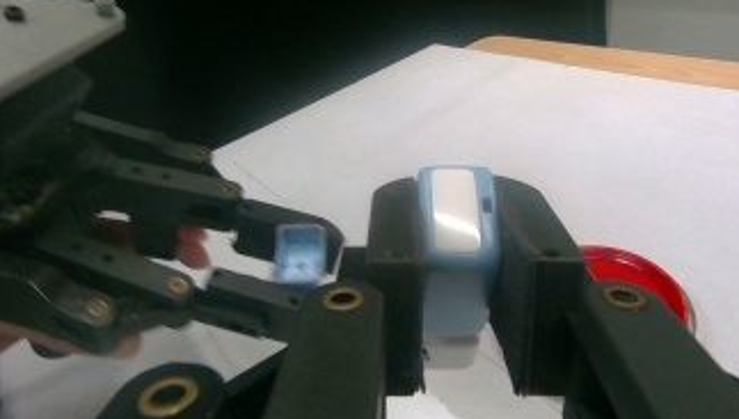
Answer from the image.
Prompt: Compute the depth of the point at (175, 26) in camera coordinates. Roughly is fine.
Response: Estimated at 61 centimetres.

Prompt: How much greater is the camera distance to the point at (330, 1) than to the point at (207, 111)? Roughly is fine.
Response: I'd say 10 centimetres.

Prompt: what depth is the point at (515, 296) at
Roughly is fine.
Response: The point at (515, 296) sits about 8 centimetres away.

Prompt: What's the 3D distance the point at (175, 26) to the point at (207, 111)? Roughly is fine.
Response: Close to 11 centimetres.

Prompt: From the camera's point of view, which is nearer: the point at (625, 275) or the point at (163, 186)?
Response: The point at (163, 186) sits closer.

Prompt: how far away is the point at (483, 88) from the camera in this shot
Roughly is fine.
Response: The point at (483, 88) sits about 47 centimetres away.

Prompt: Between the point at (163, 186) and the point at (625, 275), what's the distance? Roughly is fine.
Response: Straight line: 20 centimetres.

